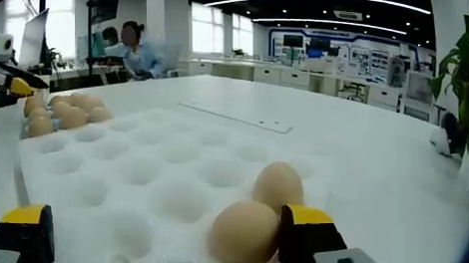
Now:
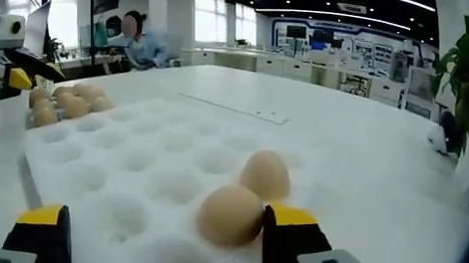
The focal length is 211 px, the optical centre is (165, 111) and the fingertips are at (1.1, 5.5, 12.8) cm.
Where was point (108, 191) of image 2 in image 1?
[109, 207]
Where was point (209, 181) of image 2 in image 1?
[218, 196]
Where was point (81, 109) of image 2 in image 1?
[77, 119]
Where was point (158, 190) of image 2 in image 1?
[164, 206]
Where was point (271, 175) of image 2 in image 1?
[285, 187]
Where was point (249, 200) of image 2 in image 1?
[265, 216]
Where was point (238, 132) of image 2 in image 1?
[245, 143]
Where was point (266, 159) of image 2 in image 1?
[279, 171]
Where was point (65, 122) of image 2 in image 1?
[61, 132]
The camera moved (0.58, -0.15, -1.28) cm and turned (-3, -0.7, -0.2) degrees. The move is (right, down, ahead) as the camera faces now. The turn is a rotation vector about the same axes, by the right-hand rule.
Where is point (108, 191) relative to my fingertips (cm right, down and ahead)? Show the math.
In image 1: (109, 207)
Lens distortion: too large to triangulate
Depth by eye: about 15.0 cm
Right of the camera: about -4.4 cm
Down from the camera: about 6.2 cm
From the fingertips = (right, down, depth) - fingertips = (-4.4, 6.2, 15.0) - (1.1, 5.5, 12.8) = (-5.5, 0.7, 2.2) cm
Between the fingers? no
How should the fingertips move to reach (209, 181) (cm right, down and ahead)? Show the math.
In image 1: (218, 196)
Lens distortion: too large to triangulate
Depth by eye: about 15.8 cm
Right of the camera: about 3.4 cm
Down from the camera: about 5.6 cm
From the fingertips = (right, down, depth) - fingertips = (3.4, 5.6, 15.8) - (1.1, 5.5, 12.8) = (2.3, 0.1, 3.0) cm
Between the fingers? no
